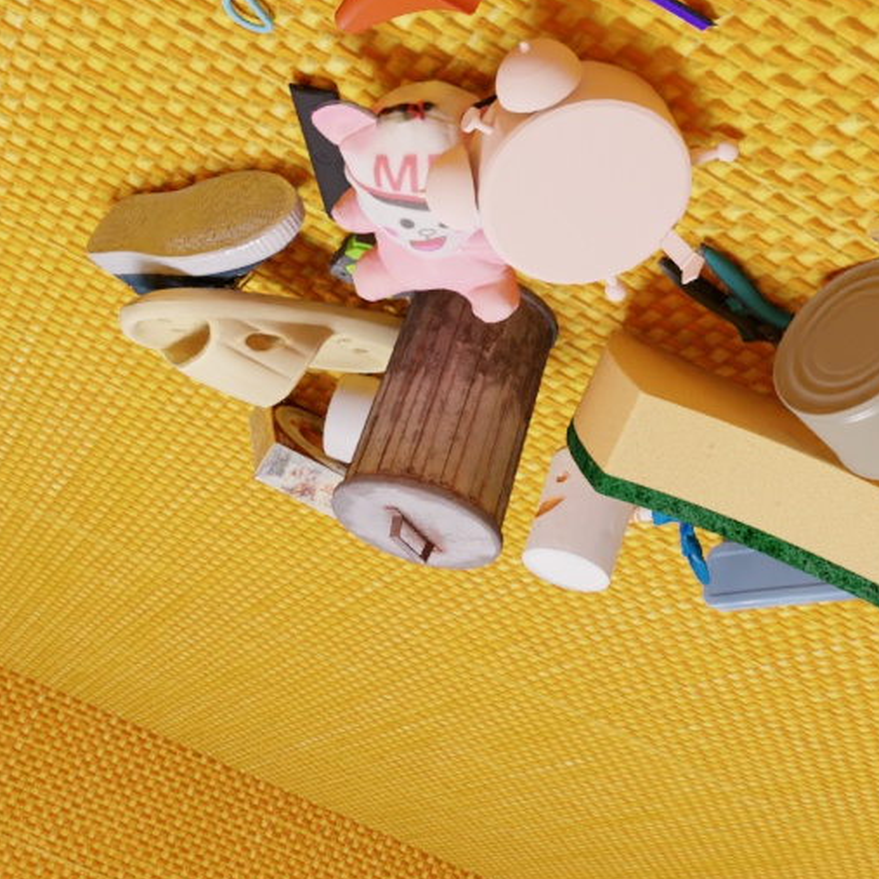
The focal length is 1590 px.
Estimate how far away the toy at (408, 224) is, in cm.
106.5
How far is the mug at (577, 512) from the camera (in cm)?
140.6
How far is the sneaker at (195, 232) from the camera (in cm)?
122.8
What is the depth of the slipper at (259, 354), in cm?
125.4
